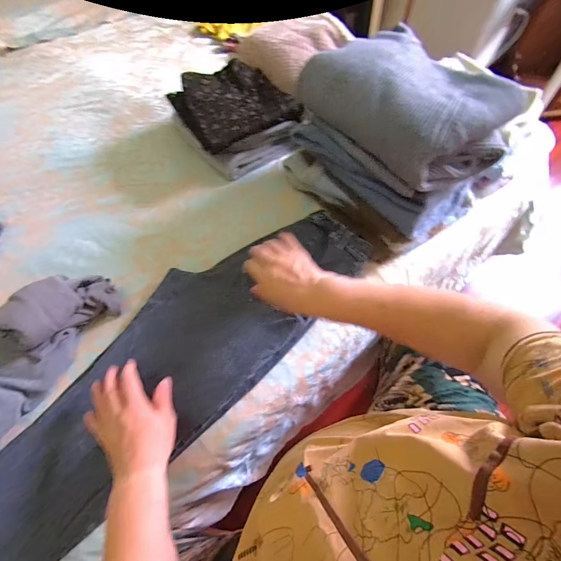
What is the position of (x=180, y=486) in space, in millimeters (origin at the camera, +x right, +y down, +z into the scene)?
(-156, 321, 500)

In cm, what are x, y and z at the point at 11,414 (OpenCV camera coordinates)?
(-43.4, 21.7, 51.8)

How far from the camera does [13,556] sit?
1.466 feet

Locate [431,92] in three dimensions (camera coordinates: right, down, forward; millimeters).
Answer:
(232, -288, 494)

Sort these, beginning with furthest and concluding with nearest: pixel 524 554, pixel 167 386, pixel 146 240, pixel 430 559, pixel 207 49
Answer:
1. pixel 207 49
2. pixel 146 240
3. pixel 167 386
4. pixel 430 559
5. pixel 524 554

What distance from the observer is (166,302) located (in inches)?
23.67

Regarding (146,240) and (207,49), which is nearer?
(146,240)

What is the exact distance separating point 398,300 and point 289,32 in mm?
791

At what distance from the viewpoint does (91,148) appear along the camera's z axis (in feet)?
2.88

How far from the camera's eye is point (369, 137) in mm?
545

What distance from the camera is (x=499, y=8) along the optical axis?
5.481 ft

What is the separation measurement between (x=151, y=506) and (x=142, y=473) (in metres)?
0.04

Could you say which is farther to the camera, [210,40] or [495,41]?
[495,41]

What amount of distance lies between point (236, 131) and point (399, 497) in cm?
69.2

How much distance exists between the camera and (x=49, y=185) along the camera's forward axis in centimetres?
82.3

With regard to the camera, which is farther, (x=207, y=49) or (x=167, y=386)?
(x=207, y=49)

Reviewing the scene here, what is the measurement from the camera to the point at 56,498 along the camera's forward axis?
18.87 inches

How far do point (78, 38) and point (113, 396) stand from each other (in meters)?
1.39

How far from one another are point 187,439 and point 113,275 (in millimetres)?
359

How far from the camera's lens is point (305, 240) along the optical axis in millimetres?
632

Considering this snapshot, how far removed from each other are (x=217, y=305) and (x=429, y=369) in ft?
1.34

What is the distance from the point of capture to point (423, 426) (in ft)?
0.94

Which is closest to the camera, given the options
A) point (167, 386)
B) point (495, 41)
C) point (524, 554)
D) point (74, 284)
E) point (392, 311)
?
point (524, 554)
